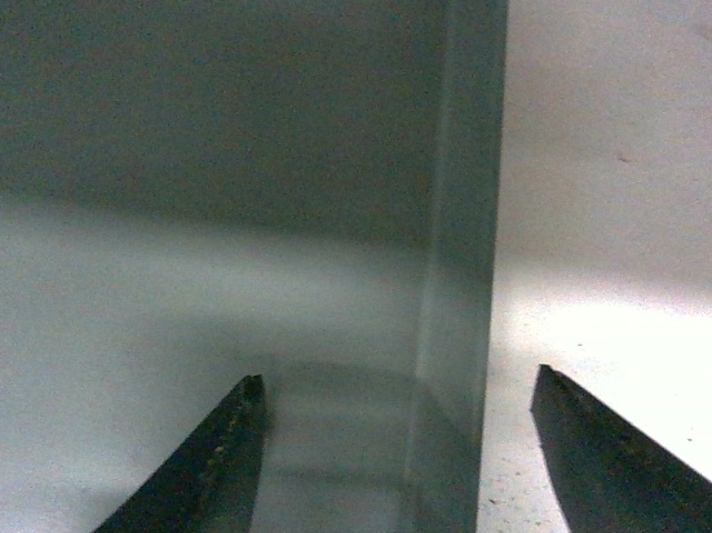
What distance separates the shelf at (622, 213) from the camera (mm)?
112

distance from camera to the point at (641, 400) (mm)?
116

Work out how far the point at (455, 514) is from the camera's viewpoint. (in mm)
103

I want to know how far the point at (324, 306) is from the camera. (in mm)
104

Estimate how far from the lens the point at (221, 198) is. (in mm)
104

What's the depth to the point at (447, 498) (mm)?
103

